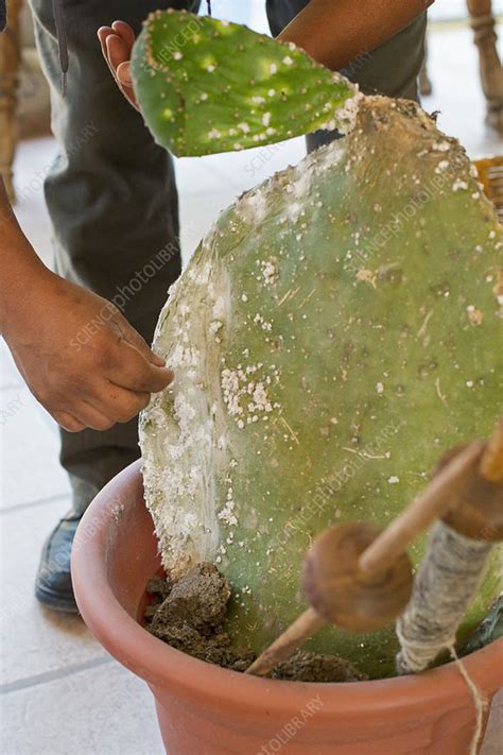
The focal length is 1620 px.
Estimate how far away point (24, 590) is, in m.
1.776
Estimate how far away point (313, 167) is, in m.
1.213
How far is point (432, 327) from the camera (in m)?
1.165
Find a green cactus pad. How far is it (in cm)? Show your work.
Pixel: (230, 86)
Opposite edges: (133, 69), (353, 109)
Size in the image = √((353 − 133)² + (109 − 69)²) = 224 px
Actual size ≈ 15.9 cm
Depth = focal length × actual size / size in the image = 1620 × 15.9 / 224 = 115.0 cm
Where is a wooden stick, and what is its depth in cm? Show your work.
Pixel: (398, 537)
Opposite edges: (249, 673), (502, 435)
Size in the image = √((502 − 249)² + (673 − 435)²) = 347 px
Actual size ≈ 20.2 cm
Depth = focal length × actual size / size in the image = 1620 × 20.2 / 347 = 94.3 cm
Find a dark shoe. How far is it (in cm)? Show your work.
Pixel: (57, 567)
Opposite edges: (53, 610), (69, 512)
Size in the image = √((69 − 53)² + (610 − 512)²) = 99 px
Actual size ≈ 10.6 cm
Depth = focal length × actual size / size in the image = 1620 × 10.6 / 99 = 173.5 cm
